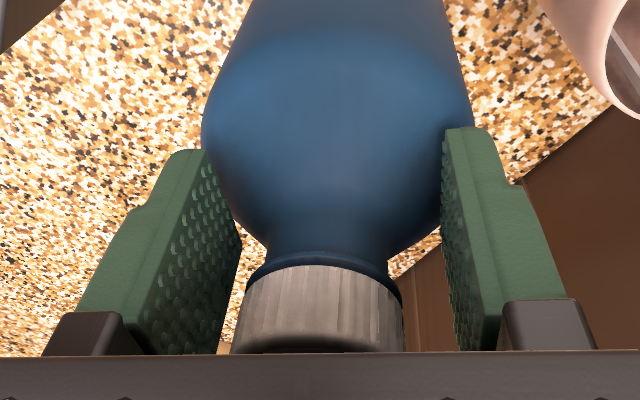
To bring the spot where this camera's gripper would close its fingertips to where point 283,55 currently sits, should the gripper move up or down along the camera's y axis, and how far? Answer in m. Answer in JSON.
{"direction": "up", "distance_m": 0.034}

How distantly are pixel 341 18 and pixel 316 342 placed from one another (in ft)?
0.266

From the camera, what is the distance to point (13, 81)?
31.4cm

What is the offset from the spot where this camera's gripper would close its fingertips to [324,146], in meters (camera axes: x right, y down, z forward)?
(-0.002, -0.011, -0.017)

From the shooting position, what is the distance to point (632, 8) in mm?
238

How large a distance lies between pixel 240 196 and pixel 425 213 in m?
0.050

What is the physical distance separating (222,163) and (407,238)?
5.4 cm

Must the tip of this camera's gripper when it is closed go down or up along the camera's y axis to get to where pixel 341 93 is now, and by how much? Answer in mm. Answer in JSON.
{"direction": "up", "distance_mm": 24}

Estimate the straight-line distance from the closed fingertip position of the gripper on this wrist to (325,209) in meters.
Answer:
0.021

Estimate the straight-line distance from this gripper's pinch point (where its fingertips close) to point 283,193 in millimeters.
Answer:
19

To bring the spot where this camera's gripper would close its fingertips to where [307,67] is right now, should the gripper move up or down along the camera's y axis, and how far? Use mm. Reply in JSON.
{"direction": "up", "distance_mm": 30}

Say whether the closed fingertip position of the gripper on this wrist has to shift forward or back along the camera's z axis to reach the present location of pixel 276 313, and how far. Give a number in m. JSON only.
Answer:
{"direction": "back", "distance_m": 0.041}

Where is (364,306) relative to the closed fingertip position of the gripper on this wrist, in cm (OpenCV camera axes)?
(0.5, 2.2, -4.0)

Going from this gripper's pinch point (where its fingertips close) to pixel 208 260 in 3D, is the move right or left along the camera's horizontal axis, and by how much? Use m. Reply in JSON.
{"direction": "left", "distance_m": 0.031}

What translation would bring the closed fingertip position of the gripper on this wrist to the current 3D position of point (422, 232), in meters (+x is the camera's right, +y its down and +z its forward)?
(0.026, 0.011, 0.006)

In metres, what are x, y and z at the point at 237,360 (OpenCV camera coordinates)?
(-0.012, 0.023, 0.068)

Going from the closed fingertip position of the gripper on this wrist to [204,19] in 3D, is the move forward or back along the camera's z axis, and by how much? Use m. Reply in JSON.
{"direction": "forward", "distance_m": 0.144}

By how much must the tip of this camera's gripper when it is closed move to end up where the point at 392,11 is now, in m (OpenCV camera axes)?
(0.017, -0.050, 0.001)

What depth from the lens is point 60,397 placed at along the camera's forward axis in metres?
0.068

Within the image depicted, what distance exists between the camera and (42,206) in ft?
1.300
